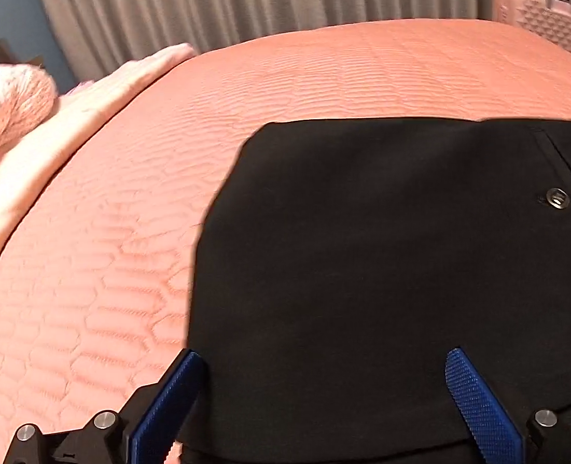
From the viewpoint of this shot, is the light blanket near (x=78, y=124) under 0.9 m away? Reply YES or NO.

YES.

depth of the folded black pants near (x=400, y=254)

0.133 m.

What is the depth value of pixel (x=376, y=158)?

0.182 m.

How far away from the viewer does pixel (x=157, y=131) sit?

0.424 m.

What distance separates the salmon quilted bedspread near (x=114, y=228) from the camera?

0.272 m.

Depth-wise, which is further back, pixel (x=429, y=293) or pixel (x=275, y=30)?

Pixel (x=275, y=30).

